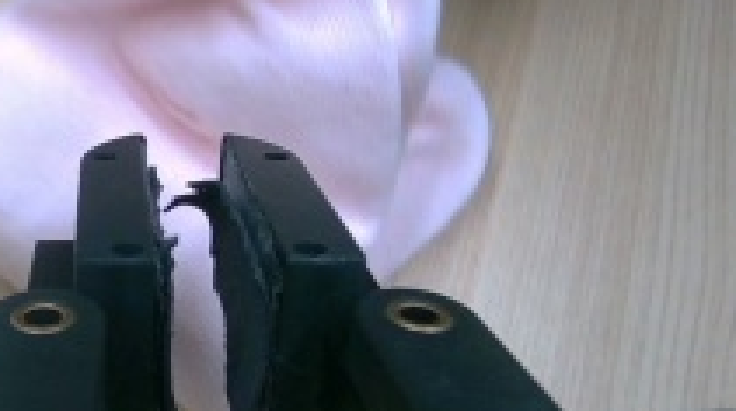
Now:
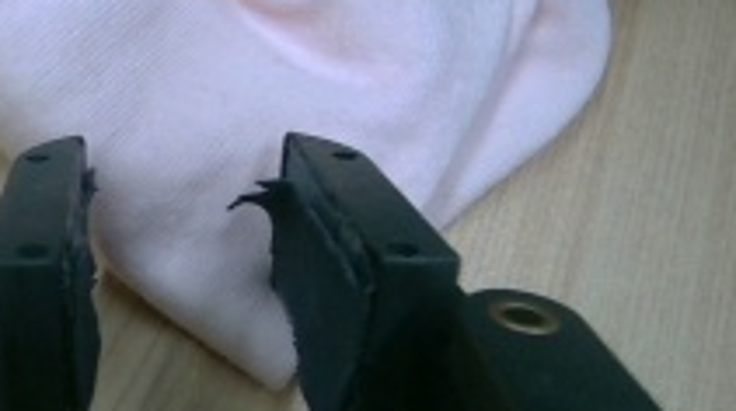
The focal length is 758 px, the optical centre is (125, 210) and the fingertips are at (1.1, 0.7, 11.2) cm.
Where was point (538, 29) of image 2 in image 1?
[425, 133]
